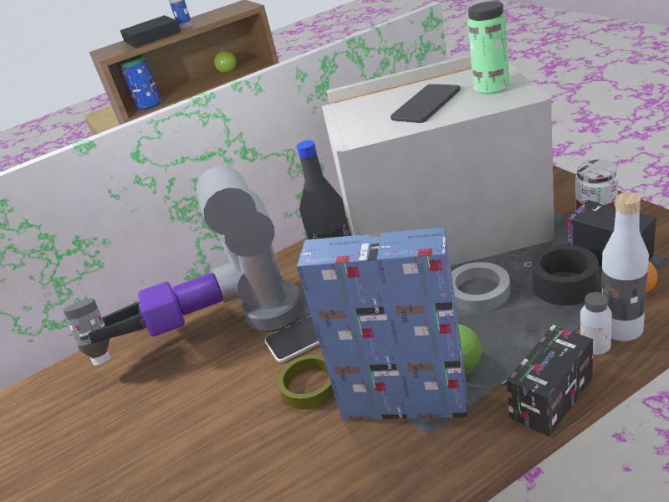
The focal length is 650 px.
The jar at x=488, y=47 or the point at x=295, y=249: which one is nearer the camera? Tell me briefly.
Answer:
Looks like the jar at x=488, y=47.
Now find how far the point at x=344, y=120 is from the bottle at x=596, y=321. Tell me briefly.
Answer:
54.2 cm or so.
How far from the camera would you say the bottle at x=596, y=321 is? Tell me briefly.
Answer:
It's roughly 92.7 cm from the lens.
